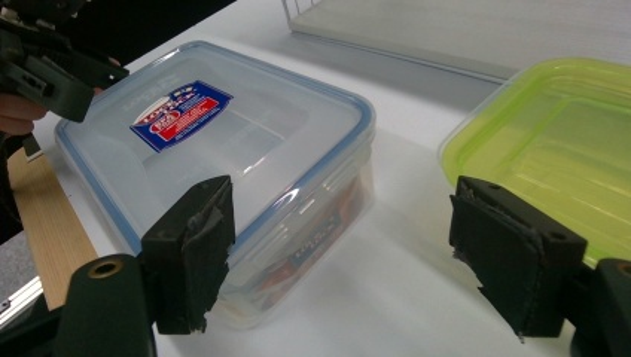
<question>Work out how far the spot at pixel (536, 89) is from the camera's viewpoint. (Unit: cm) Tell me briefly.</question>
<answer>The z-distance from the camera to the spot at pixel (536, 89) is 17.1 centimeters.</answer>
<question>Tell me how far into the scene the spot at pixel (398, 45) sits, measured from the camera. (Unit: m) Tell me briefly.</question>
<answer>The camera sees the spot at pixel (398, 45) at a depth of 0.285 meters.</answer>
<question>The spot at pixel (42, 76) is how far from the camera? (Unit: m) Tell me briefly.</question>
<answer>Seen from the camera, the spot at pixel (42, 76) lies at a depth of 0.184 meters.</answer>
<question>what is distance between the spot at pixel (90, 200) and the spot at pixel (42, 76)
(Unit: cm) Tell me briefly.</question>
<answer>Straight-line distance, the spot at pixel (90, 200) to the spot at pixel (42, 76): 11.8 centimeters.</answer>
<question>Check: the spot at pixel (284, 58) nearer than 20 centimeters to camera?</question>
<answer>no</answer>
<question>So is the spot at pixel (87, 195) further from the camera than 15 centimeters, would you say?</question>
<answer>yes</answer>
